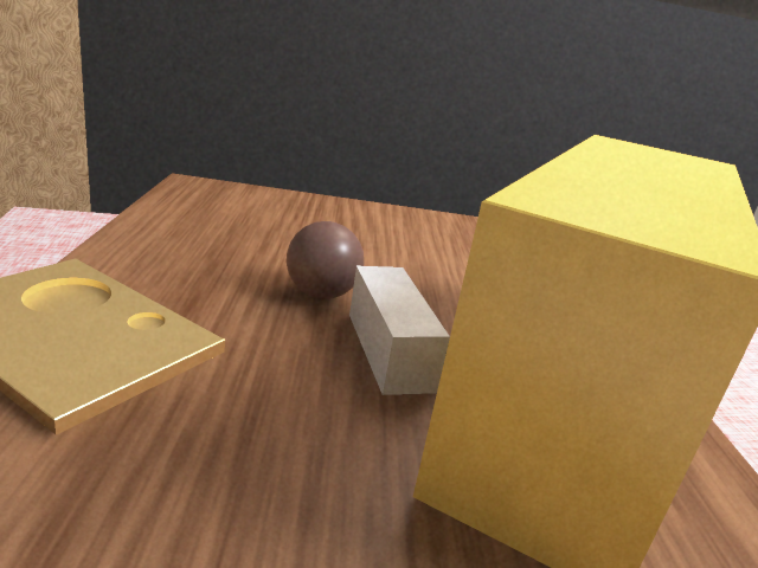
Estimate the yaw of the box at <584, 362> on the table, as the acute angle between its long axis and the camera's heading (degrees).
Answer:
24 deg
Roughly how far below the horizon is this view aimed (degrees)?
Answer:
25 deg
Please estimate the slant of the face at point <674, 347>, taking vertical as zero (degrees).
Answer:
0 deg
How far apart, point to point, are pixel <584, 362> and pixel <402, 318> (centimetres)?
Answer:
14 centimetres
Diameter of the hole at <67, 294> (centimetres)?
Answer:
5 centimetres
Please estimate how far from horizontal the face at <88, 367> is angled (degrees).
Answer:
0 deg
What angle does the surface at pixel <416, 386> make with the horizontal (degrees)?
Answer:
90 deg
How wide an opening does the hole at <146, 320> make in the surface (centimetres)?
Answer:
2 centimetres
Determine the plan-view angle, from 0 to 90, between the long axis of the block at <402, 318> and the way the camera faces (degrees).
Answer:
18 deg
